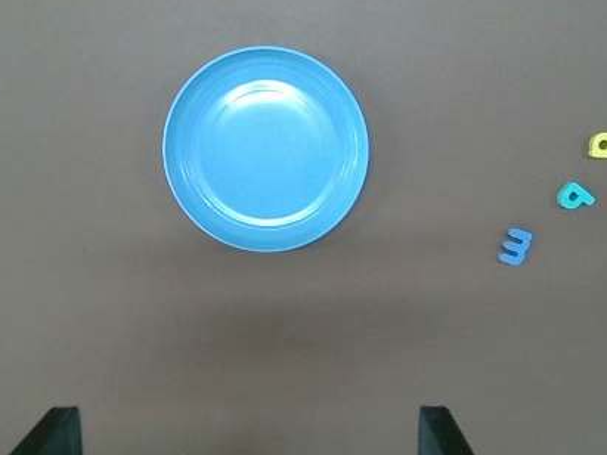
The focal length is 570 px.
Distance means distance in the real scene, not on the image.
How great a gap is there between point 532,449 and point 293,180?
1.296 ft

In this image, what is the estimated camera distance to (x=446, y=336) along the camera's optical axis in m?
0.611

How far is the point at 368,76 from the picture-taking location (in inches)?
21.91

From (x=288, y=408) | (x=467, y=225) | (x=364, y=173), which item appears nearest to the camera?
(x=364, y=173)

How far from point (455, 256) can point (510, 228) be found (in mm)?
62

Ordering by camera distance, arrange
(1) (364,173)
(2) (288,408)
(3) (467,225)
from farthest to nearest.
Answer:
(2) (288,408) → (3) (467,225) → (1) (364,173)

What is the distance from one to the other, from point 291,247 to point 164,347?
0.181m

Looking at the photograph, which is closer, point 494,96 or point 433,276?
point 494,96

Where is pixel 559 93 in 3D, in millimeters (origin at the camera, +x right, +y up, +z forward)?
(251, 132, 562)

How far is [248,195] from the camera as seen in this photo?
1.872 ft

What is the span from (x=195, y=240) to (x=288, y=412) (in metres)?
0.214

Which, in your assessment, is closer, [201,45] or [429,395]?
[201,45]

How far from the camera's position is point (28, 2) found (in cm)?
53.8

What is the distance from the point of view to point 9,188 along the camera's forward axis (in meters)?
0.575

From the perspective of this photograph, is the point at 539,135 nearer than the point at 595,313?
Yes

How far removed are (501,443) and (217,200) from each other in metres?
0.405

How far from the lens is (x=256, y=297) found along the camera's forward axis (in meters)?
0.601

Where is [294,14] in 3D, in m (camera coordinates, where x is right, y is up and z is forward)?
(-0.009, 0.206, 0.544)

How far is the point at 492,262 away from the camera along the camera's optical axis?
596 millimetres

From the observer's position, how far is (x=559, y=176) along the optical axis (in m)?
0.578

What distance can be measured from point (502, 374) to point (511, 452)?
3.65 inches

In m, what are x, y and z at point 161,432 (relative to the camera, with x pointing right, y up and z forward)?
(-0.156, -0.224, 0.631)

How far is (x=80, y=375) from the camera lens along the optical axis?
61.7 cm
